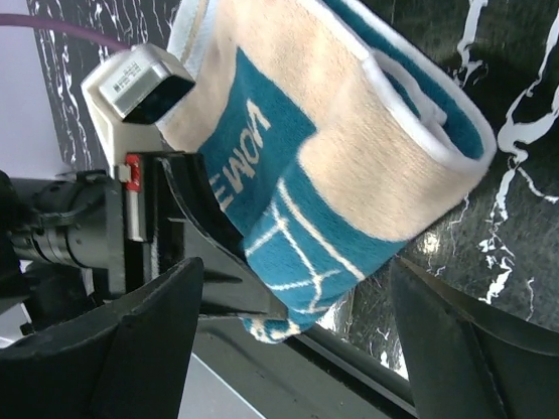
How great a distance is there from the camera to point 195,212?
0.779ft

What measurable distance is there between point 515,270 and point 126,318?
18.9 centimetres

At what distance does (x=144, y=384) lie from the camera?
0.310ft

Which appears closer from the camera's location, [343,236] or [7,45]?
[343,236]

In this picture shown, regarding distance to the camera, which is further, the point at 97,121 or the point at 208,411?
the point at 208,411

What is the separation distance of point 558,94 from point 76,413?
200 millimetres

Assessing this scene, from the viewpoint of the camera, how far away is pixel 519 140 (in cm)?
17.8

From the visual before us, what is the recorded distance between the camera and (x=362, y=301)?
279mm

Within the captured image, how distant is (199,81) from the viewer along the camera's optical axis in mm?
292

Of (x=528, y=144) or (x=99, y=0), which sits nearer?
(x=528, y=144)

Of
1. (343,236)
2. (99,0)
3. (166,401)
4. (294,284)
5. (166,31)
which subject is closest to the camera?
(166,401)

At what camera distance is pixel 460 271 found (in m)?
0.218

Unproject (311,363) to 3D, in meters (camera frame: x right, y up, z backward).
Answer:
(0.028, -0.134, -0.341)

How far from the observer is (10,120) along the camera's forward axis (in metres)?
0.647

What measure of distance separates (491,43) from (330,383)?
27.6 centimetres

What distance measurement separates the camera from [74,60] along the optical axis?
518mm

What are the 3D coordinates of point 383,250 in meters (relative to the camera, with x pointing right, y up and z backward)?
(0.042, -0.017, -0.159)

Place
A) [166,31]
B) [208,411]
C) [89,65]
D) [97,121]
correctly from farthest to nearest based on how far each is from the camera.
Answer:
[208,411], [89,65], [166,31], [97,121]

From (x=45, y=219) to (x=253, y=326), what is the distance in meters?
0.142

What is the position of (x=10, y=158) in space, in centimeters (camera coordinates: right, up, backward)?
(-44.2, 8.4, -66.7)

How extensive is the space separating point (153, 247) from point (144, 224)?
0.049 feet

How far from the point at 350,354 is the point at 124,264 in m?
0.184

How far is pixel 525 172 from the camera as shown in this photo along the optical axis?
18.0 centimetres
